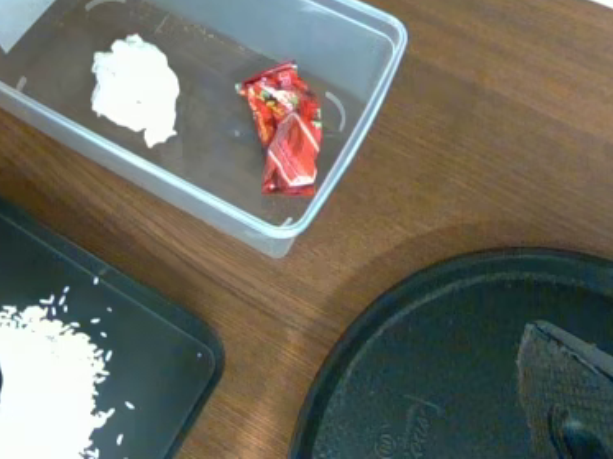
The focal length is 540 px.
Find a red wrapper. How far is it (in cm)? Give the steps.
Location: (281, 99)
Edge pixels: (260, 138), (320, 122)
Apparent span = √((320 − 260)² + (138 − 122)²) = 62 px
Physical span ≈ 5.1 cm
Distance = focal length × physical span ÷ apparent span = 540 × 5.1 ÷ 62 = 44.4 cm
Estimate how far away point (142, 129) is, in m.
0.44
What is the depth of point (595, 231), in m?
0.42
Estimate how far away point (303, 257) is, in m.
0.41
